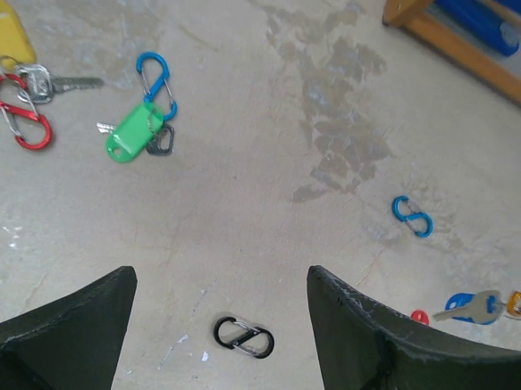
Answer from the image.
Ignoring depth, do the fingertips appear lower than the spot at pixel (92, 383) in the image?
No.
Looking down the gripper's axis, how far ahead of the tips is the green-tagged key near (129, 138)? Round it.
I'd say 12 cm.
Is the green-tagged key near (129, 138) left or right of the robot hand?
Left!
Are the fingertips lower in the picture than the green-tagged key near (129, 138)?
Yes.
